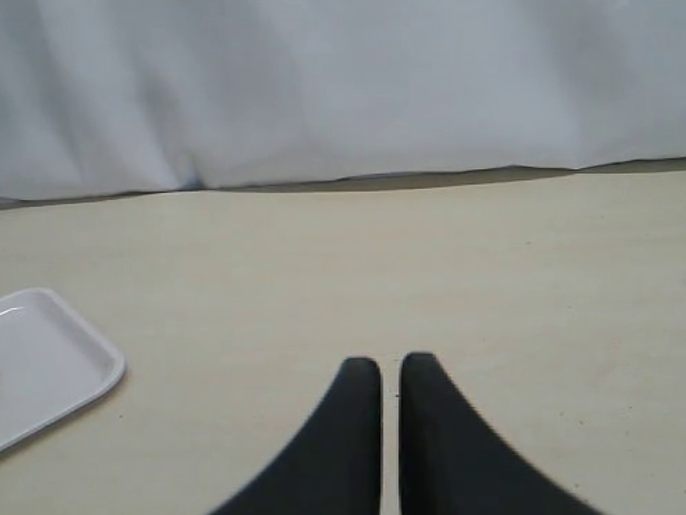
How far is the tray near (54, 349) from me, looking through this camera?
Around 53.2 centimeters
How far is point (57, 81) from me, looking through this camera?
Around 72.8 centimeters
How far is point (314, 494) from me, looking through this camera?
Around 7.3 centimeters
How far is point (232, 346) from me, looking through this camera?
Around 50.8 centimeters
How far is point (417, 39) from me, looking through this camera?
Around 64.5 centimeters
